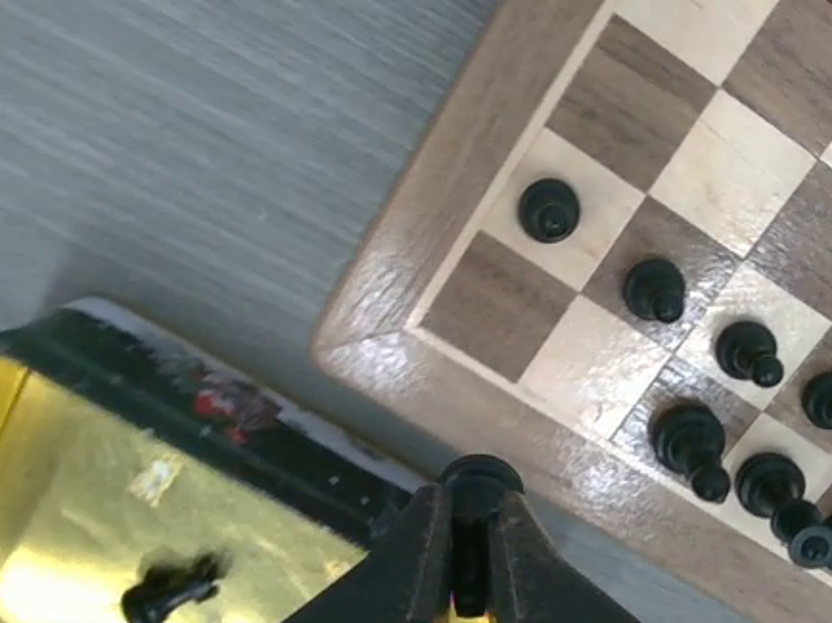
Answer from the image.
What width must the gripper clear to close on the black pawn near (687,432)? approximately 1.7 centimetres
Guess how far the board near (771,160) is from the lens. approximately 20.2 centimetres
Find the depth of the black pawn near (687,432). approximately 21.8 centimetres
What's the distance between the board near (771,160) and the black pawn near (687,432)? approximately 7.1 centimetres
